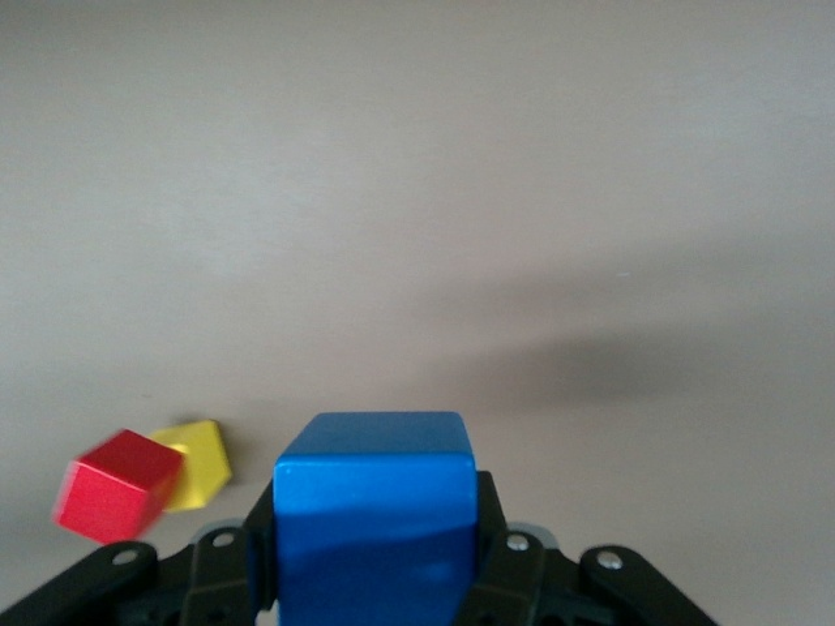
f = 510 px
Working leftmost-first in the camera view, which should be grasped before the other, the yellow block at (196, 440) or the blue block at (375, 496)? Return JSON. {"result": "the yellow block"}
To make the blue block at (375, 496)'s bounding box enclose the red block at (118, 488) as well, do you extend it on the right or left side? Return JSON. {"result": "left"}
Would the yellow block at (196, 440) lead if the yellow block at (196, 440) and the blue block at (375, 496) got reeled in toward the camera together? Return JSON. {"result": "no"}
